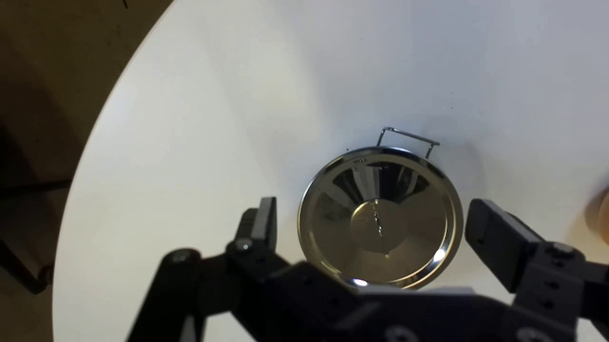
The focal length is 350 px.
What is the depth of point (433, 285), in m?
0.264
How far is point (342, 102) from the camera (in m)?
0.235
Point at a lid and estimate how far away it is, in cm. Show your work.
Location: (381, 213)
Opposite edges: (373, 282), (389, 147)
Apparent size = √((389 - 373)² + (282 - 147)²) = 136 px
True size ≈ 8.8 cm
Depth = focal length · true size / apparent size = 350 · 8.8 / 136 = 22.6 cm
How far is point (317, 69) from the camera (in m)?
0.231
